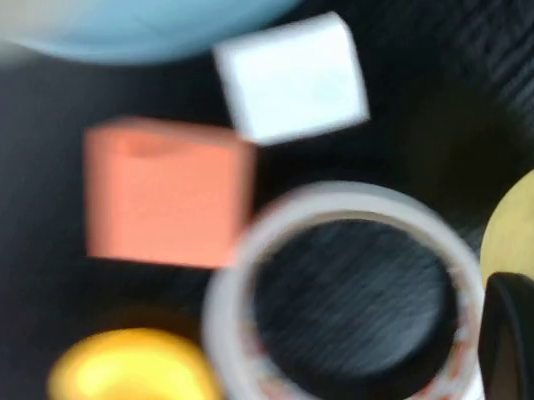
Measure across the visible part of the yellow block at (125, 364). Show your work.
True size ≈ 5.5 cm
Endpoints: (56, 364), (207, 364)
Size in the image = 207 - 56 = 151 px
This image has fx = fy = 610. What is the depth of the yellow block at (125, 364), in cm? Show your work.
Distance = focal length * true size / size in the image = 610 * 5.5 / 151 = 22.2 cm
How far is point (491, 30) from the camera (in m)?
0.20
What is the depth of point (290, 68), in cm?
18.0
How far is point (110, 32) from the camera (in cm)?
19.9
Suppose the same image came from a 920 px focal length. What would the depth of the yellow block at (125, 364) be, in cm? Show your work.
Distance = focal length * true size / size in the image = 920 * 5.5 / 151 = 33.5 cm
